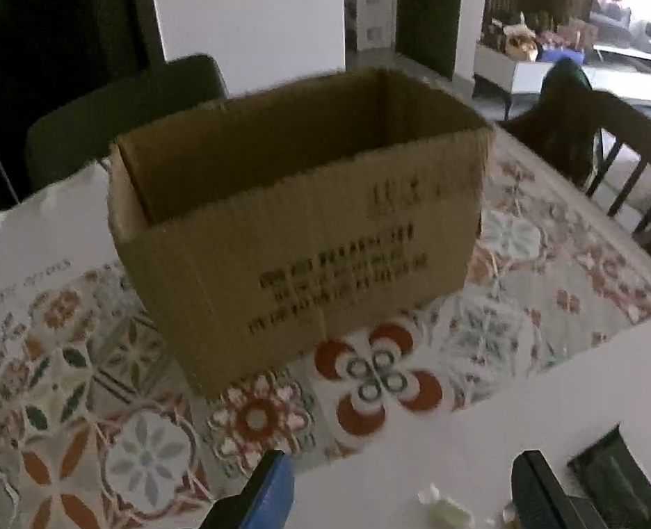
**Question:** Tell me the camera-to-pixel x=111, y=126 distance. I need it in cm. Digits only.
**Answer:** 63.2

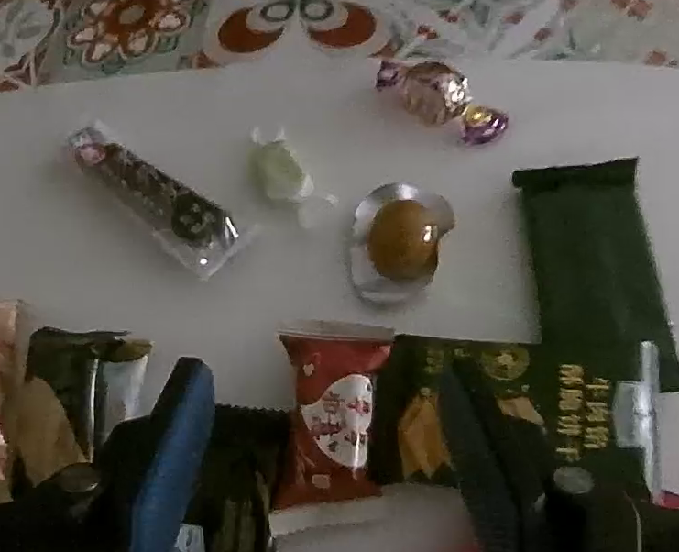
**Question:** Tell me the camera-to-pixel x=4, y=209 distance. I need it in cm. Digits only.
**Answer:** 21.3

